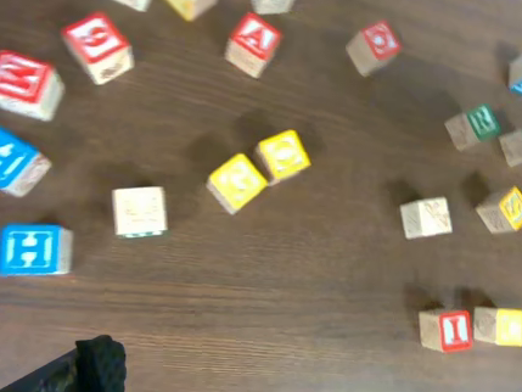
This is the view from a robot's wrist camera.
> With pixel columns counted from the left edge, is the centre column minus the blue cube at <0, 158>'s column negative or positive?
Positive
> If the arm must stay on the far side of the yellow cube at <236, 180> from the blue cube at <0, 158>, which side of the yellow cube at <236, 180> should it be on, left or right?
Right
